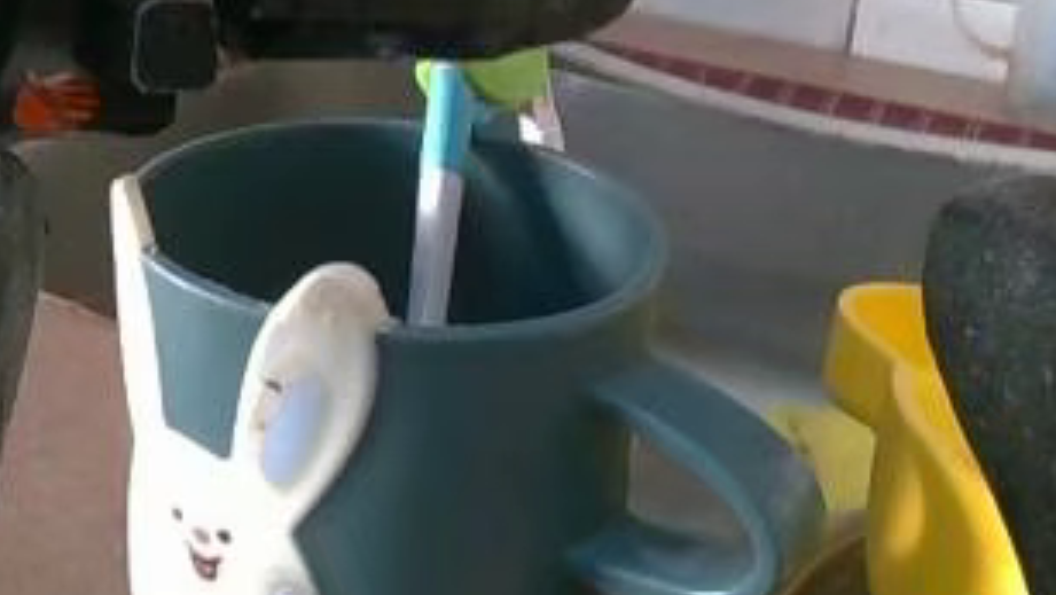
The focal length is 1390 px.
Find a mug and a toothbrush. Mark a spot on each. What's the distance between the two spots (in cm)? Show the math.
Mug: at (386, 545), depth: about 18.2 cm
Toothbrush: at (448, 118), depth: about 23.0 cm
Difference in the image plane: about 5.8 cm
Depth difference = 23.0 - 18.2 = 4.8 cm
Straight-line distance = sqrt(difference in the image plane^2 + depth difference^2) = sqrt(5.8^2 + 4.8^2) = 7.5 cm
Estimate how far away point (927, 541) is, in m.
0.191
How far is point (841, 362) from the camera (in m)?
0.239
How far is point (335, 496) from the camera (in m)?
0.181
